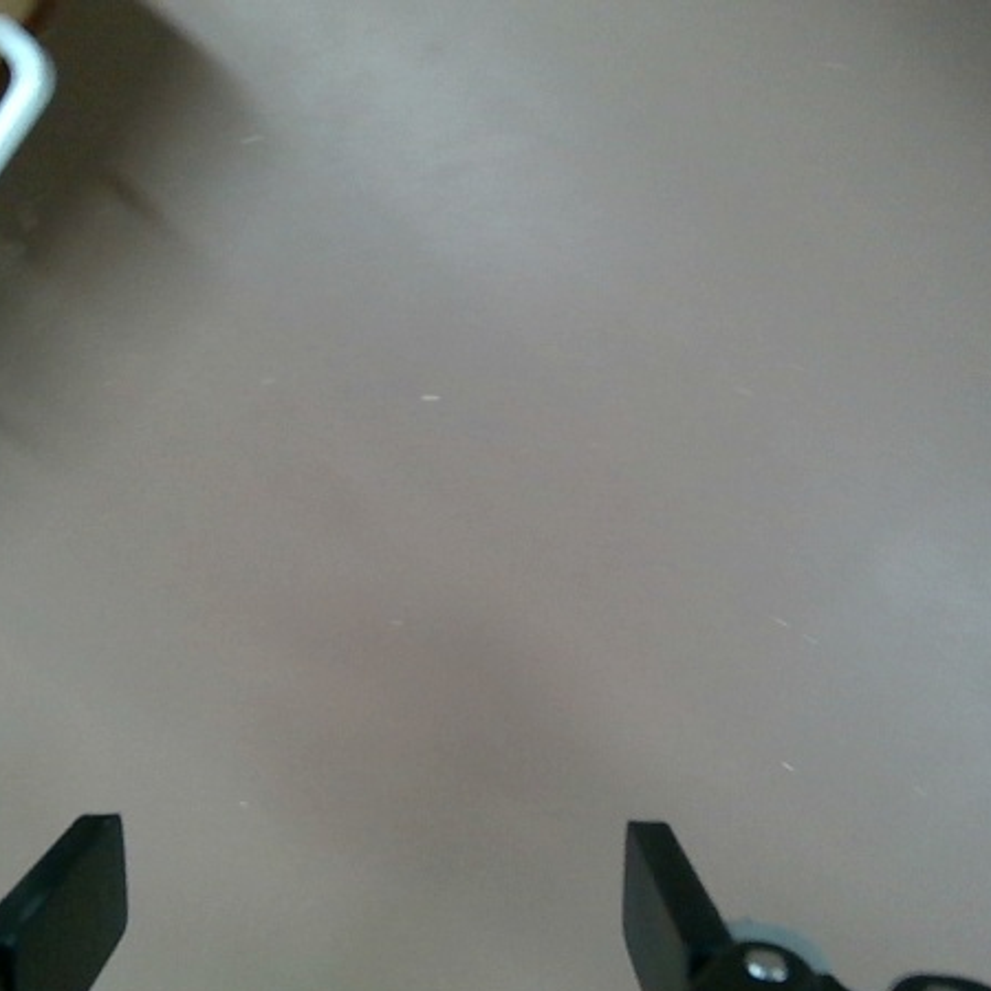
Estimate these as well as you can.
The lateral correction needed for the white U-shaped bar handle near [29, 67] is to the left.
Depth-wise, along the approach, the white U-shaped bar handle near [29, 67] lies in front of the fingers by 239 mm.
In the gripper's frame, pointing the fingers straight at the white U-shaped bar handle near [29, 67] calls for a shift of 167 mm left and 239 mm up.
